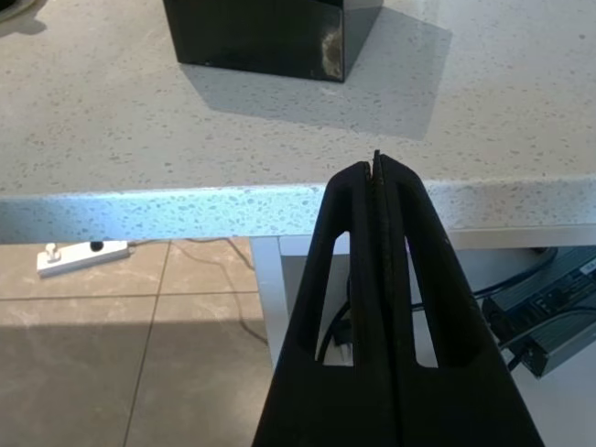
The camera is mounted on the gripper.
what's the real distance the spot at <143, 441> to the spot at <569, 25>
(A) 3.613 m
(B) 0.976 m
(C) 1.878 m
Answer: B
Does the spot at <31, 263> or the spot at <569, 25> sit farther from the camera?
(A) the spot at <31, 263>
(B) the spot at <569, 25>
Answer: A
Tell me if the spot at <81, 23> is beyond 1 m from the camera.
(A) Yes
(B) No
Answer: B
How far does the camera sit from the spot at <281, 278>?
(A) 0.357 m
(B) 0.762 m
Answer: A
Looking at this photo, what's the depth of the spot at <143, 441>?
(A) 1.087 m
(B) 1.850 m
Answer: A
How far away from the viewer does the spot at <157, 357> sit?
(A) 1.199 m
(B) 0.624 m
(C) 0.325 m
Answer: A
Camera distance of the spot at <90, 401>?
(A) 2.313 m
(B) 1.152 m
Answer: B
